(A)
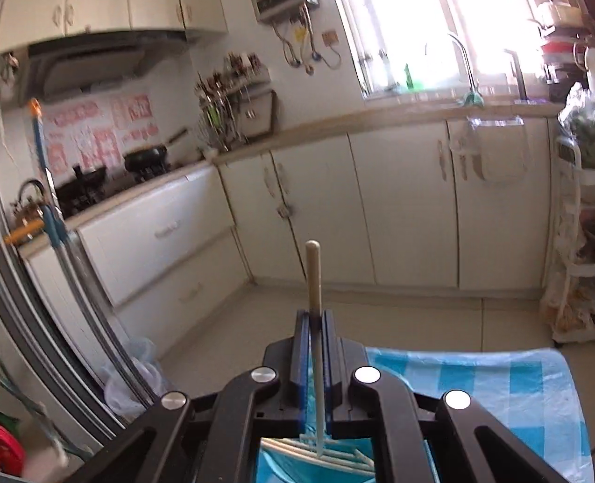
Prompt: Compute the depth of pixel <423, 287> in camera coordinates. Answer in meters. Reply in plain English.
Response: About 1.14 meters from the camera.

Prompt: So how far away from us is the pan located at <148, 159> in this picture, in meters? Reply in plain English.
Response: The depth is 1.32 meters.

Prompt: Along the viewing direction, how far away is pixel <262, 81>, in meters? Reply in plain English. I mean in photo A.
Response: Depth: 1.59 meters.

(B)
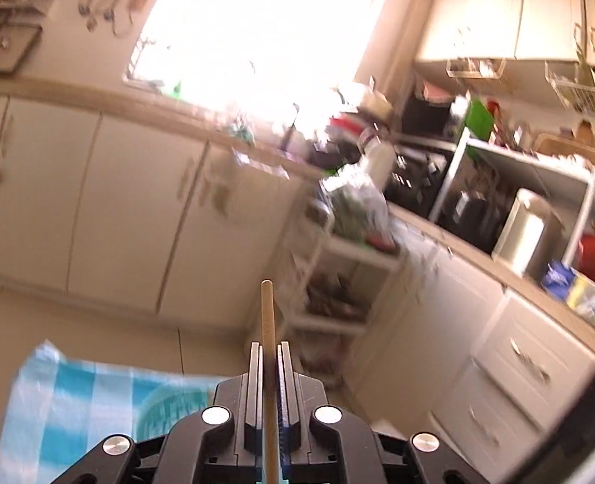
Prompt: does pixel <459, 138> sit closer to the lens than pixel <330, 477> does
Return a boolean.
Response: false

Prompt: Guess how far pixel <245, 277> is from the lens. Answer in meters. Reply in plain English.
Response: Close to 1.19 meters.

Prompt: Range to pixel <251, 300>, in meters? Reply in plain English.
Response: 1.24 meters from the camera.

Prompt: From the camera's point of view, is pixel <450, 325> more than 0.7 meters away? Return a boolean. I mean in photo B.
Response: true

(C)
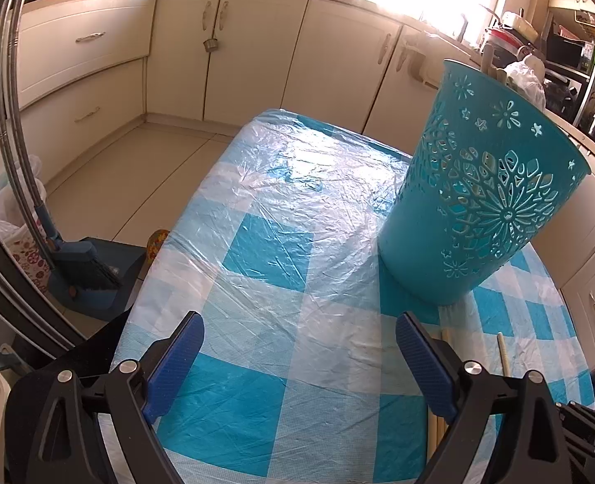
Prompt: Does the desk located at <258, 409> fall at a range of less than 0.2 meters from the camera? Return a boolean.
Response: true

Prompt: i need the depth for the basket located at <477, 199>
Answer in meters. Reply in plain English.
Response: Close to 0.11 meters.

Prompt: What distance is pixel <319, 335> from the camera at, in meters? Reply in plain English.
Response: I'd say 0.14 meters.

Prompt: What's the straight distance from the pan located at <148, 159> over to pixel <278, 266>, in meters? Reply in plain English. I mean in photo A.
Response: It's about 0.91 meters.

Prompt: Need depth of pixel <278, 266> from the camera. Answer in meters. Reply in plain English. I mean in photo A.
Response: Depth: 1.51 meters.

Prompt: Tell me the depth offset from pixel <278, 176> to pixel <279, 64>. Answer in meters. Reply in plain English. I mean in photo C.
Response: by 0.62 meters

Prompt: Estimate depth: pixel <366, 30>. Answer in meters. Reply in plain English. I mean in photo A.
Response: It's roughly 1.25 meters from the lens.

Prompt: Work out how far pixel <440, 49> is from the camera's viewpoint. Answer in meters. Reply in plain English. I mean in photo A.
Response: The depth is 1.10 meters.

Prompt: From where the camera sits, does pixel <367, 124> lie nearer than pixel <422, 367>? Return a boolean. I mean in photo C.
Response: false

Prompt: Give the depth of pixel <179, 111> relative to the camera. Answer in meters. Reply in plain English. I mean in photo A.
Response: That's 1.79 meters.

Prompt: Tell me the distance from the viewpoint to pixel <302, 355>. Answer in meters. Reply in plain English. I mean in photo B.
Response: I'd say 1.15 meters.

